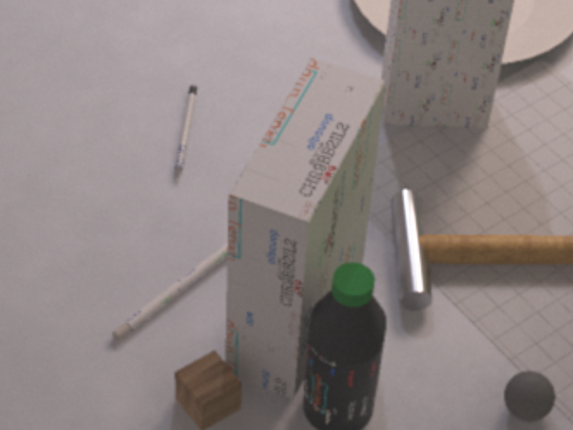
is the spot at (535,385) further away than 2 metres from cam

No.

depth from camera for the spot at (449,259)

1.270 metres.

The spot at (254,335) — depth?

1.148 metres.

